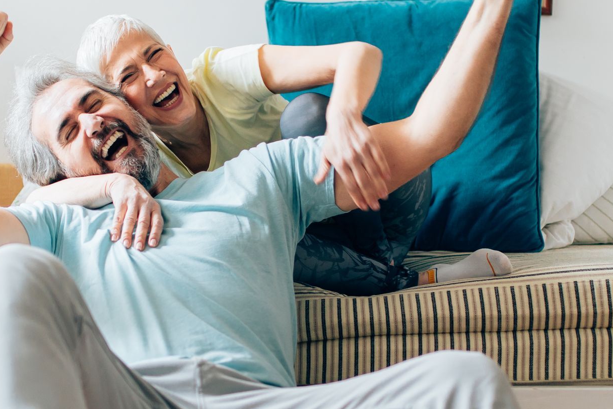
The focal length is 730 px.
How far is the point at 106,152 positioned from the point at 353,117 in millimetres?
454

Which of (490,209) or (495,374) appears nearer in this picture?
(495,374)

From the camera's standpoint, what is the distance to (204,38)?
2.16 m

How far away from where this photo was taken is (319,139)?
1.22 metres

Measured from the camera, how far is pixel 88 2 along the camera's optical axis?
2.09 metres

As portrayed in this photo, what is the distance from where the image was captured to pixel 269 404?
35.5 inches

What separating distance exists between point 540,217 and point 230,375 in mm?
1161

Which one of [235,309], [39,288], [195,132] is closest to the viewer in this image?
[39,288]

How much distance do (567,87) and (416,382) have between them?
1422mm

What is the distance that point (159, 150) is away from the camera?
60.5 inches

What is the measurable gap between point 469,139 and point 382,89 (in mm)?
247

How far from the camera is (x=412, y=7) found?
6.23 feet

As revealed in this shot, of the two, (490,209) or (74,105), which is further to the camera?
(490,209)

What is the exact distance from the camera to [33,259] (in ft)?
2.57

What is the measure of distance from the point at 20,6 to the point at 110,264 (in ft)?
4.32

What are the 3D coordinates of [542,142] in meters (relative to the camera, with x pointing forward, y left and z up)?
(1.95, -0.61, 0.16)

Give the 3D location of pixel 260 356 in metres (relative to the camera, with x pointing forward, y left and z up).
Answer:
(1.03, 0.07, -0.21)

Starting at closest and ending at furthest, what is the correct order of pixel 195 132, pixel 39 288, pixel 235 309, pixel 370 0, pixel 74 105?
pixel 39 288
pixel 235 309
pixel 74 105
pixel 195 132
pixel 370 0

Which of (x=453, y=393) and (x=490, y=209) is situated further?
(x=490, y=209)

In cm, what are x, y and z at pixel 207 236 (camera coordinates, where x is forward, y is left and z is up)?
(110, 15, -5)

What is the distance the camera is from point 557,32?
7.46 ft

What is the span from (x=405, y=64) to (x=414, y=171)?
0.76 metres

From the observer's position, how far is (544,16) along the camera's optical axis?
2.27 meters
